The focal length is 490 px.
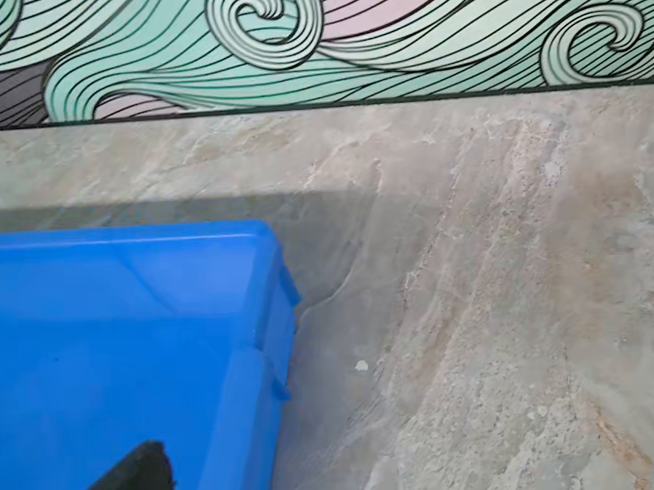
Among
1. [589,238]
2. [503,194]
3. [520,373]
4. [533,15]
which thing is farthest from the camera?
[533,15]

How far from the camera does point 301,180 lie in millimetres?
461

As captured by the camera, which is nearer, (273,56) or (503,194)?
(503,194)

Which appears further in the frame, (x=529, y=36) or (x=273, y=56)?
(x=273, y=56)

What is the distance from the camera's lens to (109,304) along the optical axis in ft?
1.321

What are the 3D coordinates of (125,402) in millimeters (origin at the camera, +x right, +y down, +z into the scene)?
(-131, 98, 382)

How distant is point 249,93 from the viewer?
1.803ft

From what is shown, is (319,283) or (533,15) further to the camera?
(533,15)

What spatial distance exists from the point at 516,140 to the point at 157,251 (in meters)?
0.305

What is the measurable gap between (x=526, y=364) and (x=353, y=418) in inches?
4.71

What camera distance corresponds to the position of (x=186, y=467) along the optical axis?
34.7cm

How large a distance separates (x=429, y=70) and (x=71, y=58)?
37.2 cm

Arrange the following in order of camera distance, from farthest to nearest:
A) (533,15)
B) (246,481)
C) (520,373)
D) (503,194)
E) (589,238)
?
(533,15)
(503,194)
(589,238)
(520,373)
(246,481)

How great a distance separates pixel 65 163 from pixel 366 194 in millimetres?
318

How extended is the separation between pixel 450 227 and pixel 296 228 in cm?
13.0

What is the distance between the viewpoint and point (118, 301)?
399mm

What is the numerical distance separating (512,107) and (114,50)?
0.408m

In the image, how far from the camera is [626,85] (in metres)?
0.426

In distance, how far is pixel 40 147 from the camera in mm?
572

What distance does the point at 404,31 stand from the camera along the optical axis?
0.464 meters

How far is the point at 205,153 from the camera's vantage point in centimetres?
50.9

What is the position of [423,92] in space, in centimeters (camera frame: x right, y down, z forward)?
(10.6, -15.4, 51.2)

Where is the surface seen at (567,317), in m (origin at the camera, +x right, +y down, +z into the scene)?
(0.171, 0.048, 0.334)
